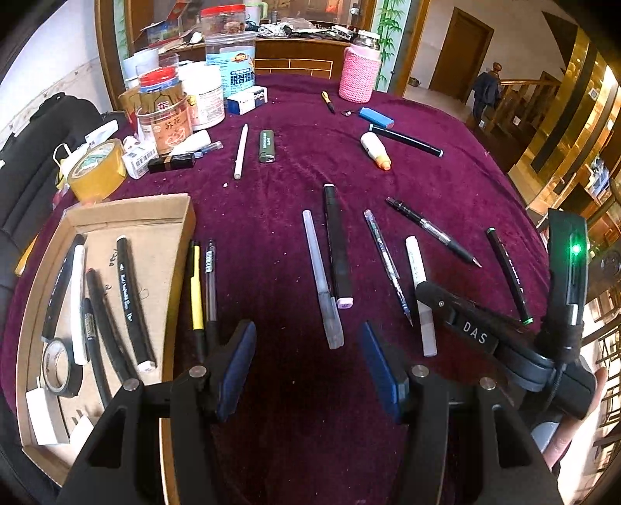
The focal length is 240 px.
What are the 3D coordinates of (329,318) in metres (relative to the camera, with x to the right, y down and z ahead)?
(0.017, 0.047, 0.190)

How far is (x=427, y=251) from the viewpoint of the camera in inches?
9.74

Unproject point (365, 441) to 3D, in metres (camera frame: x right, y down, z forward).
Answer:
(0.044, 0.141, 0.144)

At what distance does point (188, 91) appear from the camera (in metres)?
0.265

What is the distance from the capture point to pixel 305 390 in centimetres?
16.5

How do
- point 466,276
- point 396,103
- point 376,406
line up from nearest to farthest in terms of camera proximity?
point 376,406 → point 466,276 → point 396,103

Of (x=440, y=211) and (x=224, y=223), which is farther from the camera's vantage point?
(x=440, y=211)

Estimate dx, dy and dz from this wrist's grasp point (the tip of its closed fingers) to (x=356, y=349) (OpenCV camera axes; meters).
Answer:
(0.040, 0.038, 0.055)

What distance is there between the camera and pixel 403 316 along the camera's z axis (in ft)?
0.670

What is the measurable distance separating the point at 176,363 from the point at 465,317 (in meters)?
0.208

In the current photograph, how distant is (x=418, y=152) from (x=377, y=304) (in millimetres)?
318

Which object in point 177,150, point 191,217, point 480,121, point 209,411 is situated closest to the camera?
point 209,411

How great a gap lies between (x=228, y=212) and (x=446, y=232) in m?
0.267

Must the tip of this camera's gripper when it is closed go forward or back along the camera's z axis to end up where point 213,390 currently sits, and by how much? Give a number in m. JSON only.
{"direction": "back", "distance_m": 0.064}

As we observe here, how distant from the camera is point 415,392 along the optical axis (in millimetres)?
67

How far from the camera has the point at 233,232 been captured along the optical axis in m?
0.235

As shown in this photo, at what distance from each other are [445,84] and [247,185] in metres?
5.167

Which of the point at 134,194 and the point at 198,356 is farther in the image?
the point at 134,194

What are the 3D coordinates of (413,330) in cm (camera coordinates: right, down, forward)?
(9.5, 6.3, 19.8)

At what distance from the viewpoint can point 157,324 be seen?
6.72 inches

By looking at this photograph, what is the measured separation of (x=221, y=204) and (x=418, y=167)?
305 mm

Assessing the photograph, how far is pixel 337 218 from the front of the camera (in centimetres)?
24.3

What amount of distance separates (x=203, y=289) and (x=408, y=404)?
0.182 metres

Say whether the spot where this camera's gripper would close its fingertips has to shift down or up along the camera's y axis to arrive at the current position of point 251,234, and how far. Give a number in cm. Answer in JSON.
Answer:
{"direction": "up", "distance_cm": 6.3}

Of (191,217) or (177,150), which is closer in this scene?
(191,217)

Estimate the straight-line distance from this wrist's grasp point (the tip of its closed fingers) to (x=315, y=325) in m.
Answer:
0.066

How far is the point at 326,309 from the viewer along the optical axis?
19.4 centimetres
